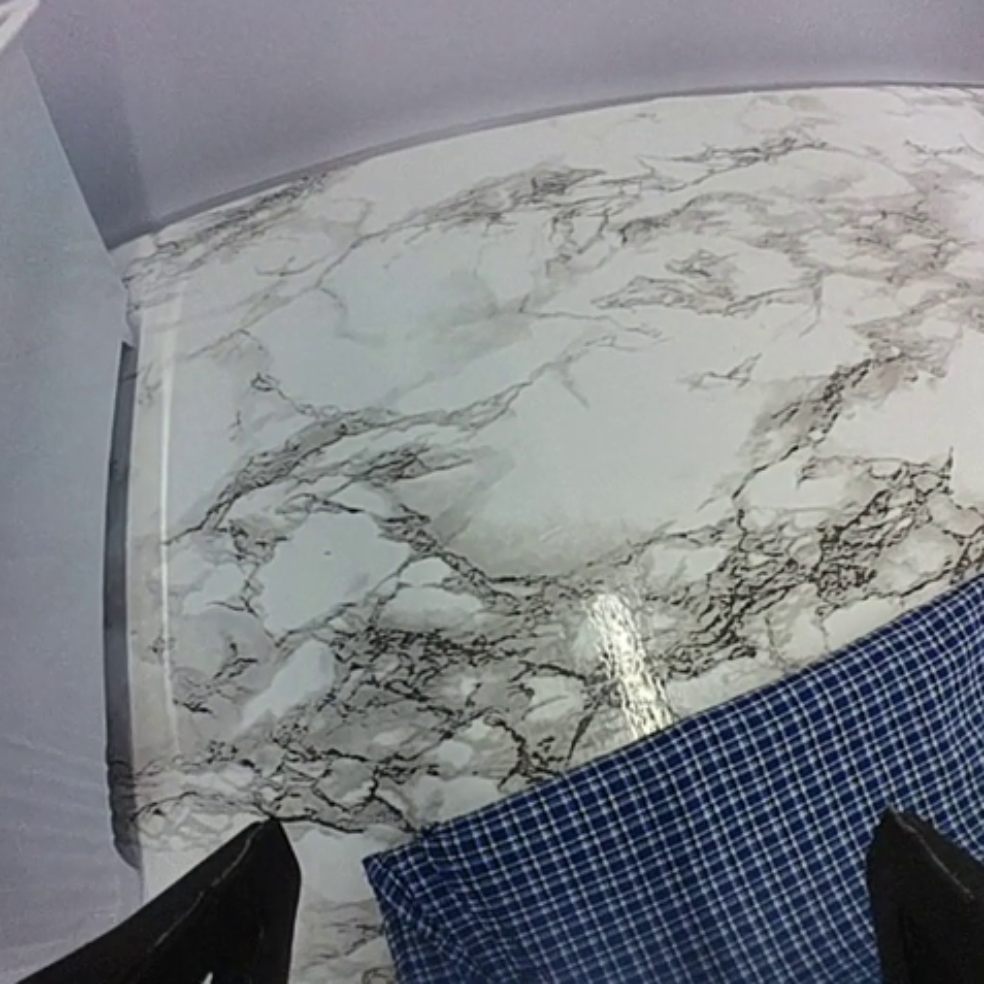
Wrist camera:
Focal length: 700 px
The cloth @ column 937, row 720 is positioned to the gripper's right.
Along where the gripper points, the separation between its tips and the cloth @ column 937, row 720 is 3.3 in.
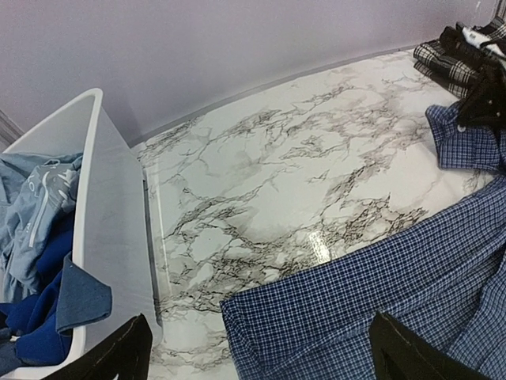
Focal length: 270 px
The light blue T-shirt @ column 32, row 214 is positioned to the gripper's left.
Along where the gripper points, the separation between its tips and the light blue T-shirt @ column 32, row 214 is 6.0 in.
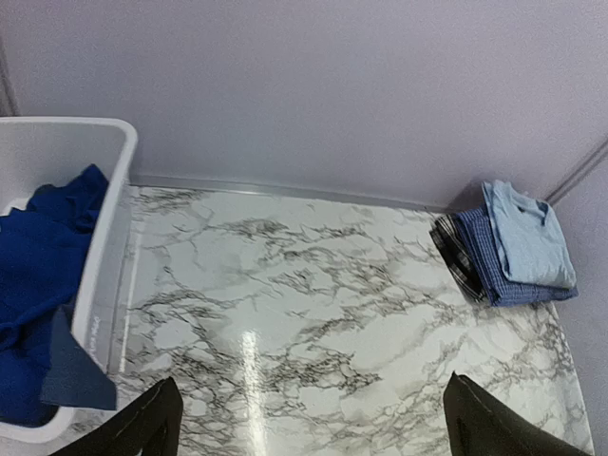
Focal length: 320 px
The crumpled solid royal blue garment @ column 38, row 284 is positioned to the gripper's left.
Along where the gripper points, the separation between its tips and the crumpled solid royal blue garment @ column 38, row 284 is 5.6 in.
